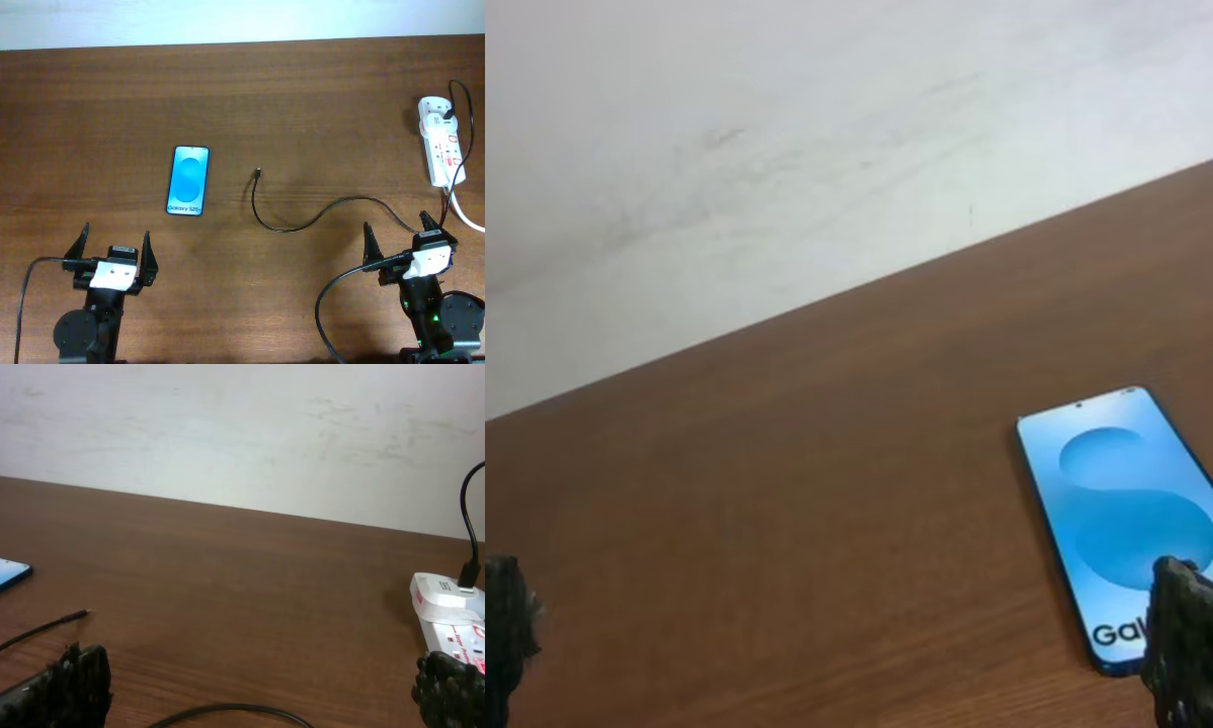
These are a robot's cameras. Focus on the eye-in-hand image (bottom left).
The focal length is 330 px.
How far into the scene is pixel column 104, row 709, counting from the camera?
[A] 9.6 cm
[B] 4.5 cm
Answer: A
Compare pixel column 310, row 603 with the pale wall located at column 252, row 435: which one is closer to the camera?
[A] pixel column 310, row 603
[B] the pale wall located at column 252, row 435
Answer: A
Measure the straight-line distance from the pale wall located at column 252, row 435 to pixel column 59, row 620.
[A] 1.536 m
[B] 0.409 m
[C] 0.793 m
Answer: B
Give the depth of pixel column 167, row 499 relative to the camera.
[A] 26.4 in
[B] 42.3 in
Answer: A
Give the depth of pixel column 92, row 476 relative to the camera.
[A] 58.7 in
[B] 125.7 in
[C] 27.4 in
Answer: C
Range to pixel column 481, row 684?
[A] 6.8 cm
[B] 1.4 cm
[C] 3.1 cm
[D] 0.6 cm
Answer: A
